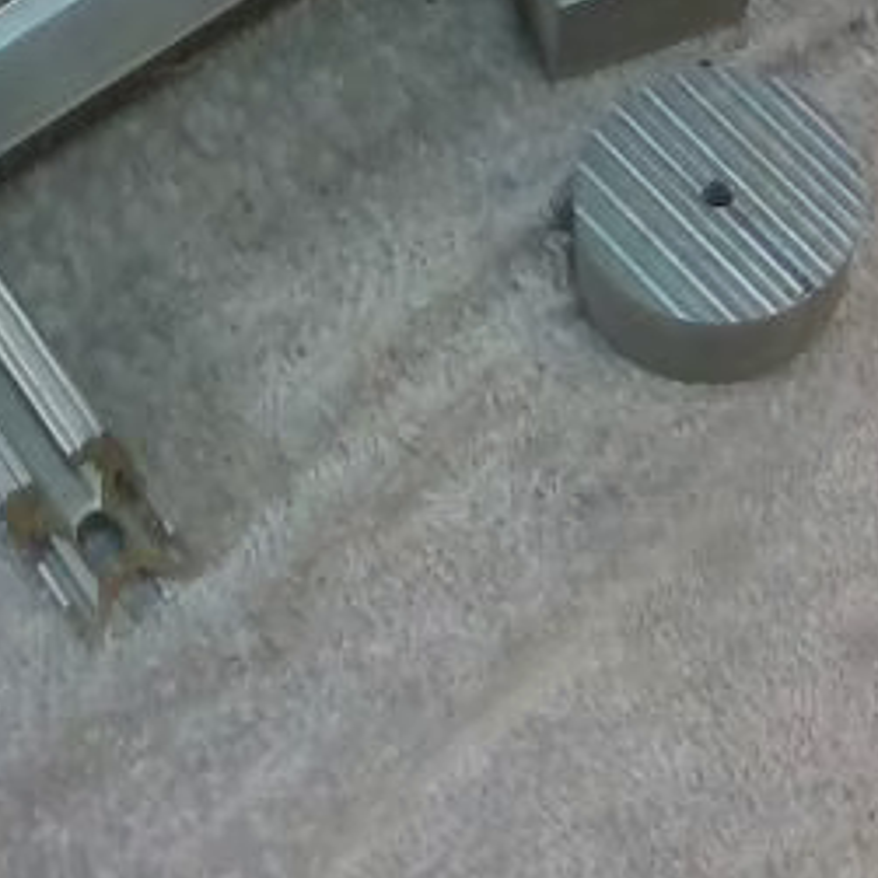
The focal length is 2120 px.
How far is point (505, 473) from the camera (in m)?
0.385
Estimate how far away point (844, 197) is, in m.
0.366
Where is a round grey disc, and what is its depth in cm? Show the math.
Location: (715, 187)
Endpoints: (664, 374), (762, 78)
Apparent span = √((762 − 664)² + (374 − 78)²) = 312 px
Real span ≈ 5.5 cm
Depth = focal length × real span / apparent span = 2120 × 5.5 / 312 = 37.4 cm
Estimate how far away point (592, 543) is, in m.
0.378
